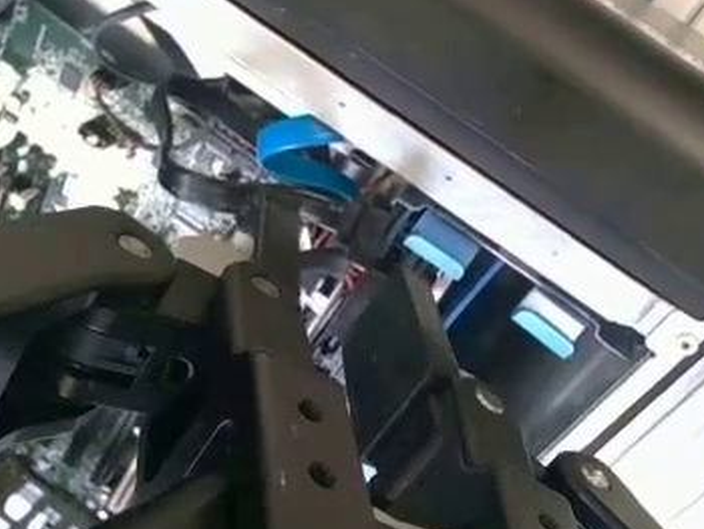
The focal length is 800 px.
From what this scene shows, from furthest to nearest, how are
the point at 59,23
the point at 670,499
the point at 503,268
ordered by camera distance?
the point at 670,499 → the point at 59,23 → the point at 503,268

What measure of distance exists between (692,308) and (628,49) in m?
0.054

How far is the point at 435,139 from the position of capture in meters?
0.172

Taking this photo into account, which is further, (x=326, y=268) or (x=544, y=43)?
(x=326, y=268)

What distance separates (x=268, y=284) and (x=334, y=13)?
71mm

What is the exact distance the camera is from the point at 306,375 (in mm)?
100

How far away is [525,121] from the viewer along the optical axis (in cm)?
16.4

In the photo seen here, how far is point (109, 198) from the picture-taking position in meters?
0.388

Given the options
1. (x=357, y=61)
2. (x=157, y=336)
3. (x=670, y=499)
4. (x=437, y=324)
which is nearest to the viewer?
(x=157, y=336)

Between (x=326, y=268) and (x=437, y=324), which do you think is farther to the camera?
(x=326, y=268)

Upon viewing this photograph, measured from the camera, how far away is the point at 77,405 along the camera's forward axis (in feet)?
0.368

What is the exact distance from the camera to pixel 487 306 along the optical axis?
0.243 m

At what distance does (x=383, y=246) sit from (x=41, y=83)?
0.248 meters

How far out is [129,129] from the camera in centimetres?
36.8

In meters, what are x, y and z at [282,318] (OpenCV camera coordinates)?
(-0.010, 0.008, 0.114)

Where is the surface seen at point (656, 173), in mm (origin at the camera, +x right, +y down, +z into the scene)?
(60, -18, 161)

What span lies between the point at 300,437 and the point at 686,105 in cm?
11.3

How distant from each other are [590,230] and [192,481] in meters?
0.111

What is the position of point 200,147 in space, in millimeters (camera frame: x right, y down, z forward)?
(-69, -52, 359)

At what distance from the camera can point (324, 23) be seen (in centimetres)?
16.8

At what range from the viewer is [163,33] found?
351 millimetres

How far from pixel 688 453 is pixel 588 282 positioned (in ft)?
0.810

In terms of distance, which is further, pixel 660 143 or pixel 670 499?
pixel 670 499
